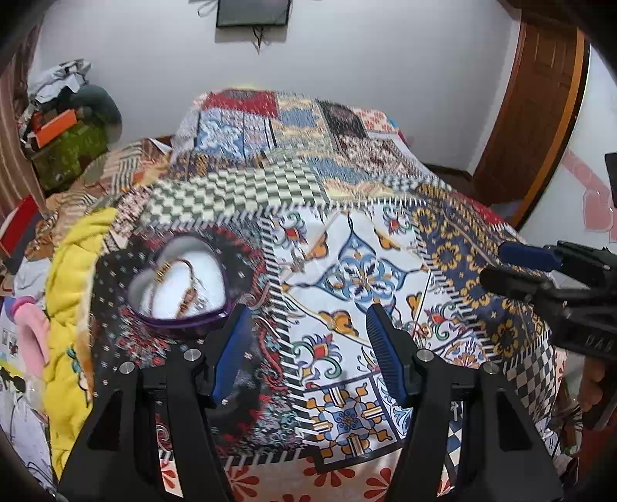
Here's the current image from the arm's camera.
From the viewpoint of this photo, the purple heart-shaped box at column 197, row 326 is 17.1 cm away.
